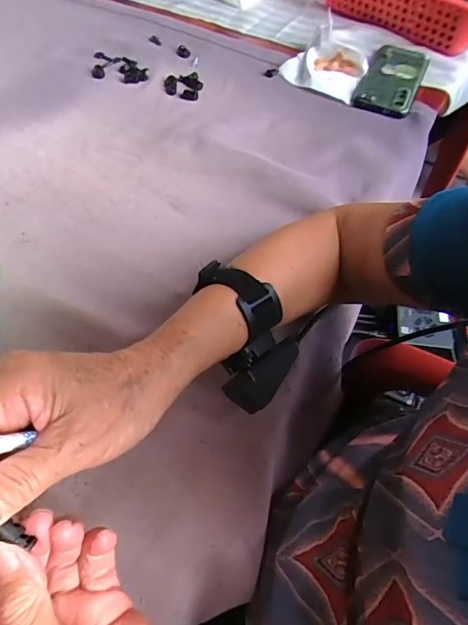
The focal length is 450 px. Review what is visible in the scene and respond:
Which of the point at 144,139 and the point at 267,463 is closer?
the point at 267,463

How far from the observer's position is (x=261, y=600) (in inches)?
12.74

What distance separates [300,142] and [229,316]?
369 mm

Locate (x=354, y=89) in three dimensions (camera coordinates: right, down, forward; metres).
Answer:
(0.170, -0.314, 0.632)

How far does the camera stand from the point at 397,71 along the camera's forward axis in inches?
26.04

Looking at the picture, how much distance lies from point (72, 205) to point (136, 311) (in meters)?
0.172

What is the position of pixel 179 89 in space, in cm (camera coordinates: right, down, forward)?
(-7.8, -31.8, 64.0)

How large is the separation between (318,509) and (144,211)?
1.150ft

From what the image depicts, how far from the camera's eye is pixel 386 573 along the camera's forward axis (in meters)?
0.267

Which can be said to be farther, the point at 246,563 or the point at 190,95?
the point at 190,95

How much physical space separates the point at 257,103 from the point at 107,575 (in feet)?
1.918

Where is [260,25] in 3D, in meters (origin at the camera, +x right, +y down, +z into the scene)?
(0.045, -0.495, 0.774)

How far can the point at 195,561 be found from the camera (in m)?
0.310

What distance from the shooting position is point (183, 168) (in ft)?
1.742

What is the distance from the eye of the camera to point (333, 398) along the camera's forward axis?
1.409 ft

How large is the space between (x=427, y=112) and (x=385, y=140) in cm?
10.3

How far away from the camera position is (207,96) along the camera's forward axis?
618mm

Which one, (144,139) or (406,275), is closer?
(406,275)

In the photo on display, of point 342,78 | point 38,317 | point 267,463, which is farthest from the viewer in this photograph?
point 342,78

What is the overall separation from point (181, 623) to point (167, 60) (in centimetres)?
71.8

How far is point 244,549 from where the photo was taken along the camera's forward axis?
330 millimetres

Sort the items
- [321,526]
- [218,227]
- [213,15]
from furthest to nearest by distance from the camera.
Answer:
[213,15] > [218,227] > [321,526]

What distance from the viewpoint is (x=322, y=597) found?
0.921 ft
